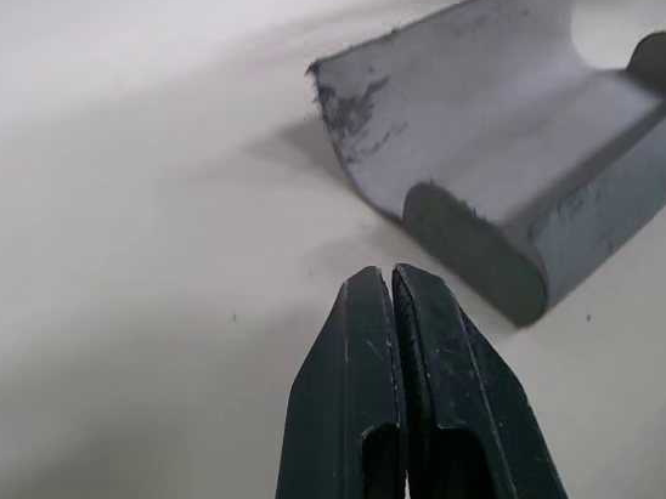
Query: Where along the depth axis is the grey case at 537,176, counting from the camera?
Result: 0.174m, roughly.
Query: Judging by depth only, is the surface at 395,347 nearer to the viewer than the surface at 491,136? (Y/N)
Result: Y
Query: How far does the surface at 627,176 sit from the surface at 508,407?
Result: Roughly 0.109m.
Query: The grey case at 537,176 to the surface at 491,136, how far?
Result: 0.027m
Query: Estimate the camera's range to the surface at 508,407.
Result: Estimated at 0.062m.
Query: the depth at the surface at 627,176?
Result: 0.139m, roughly.
Query: depth of the surface at 408,458
Result: The depth is 0.063m.
Query: What distance separates the surface at 395,347 from the surface at 408,458?
Result: About 0.015m, straight-line.
